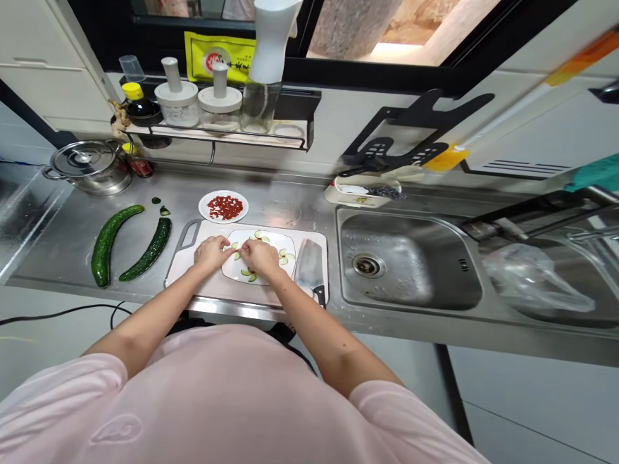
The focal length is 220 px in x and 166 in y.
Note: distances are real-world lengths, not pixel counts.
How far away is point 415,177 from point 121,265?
802 mm

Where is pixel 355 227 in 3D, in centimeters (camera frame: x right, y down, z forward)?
(14.8, -2.6, 92.7)

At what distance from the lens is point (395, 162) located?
61.1 centimetres

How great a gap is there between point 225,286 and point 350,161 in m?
0.513

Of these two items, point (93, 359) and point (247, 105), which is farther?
point (247, 105)

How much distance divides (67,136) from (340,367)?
0.916 m

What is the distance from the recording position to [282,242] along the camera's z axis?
60.5 cm

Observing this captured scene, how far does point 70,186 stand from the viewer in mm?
478

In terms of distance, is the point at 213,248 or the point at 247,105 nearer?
the point at 247,105

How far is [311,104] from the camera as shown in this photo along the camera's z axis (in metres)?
0.452

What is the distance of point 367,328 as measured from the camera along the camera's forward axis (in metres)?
0.611

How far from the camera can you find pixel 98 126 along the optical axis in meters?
0.424

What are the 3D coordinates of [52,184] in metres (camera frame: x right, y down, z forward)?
(-0.779, -0.197, 0.465)

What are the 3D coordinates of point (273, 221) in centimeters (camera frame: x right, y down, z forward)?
(-10.3, -4.2, 66.1)

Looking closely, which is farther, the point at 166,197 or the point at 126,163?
the point at 166,197

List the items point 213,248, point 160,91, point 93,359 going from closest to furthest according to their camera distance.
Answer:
point 93,359 < point 160,91 < point 213,248

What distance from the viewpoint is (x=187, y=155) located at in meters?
0.577

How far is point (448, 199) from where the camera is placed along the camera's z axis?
0.982 m

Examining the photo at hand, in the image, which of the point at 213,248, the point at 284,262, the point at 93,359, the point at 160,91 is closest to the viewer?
the point at 93,359

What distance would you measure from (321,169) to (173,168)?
0.468 metres

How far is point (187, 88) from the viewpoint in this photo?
0.326 metres

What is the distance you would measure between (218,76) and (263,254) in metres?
0.431

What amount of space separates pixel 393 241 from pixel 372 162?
0.500 meters
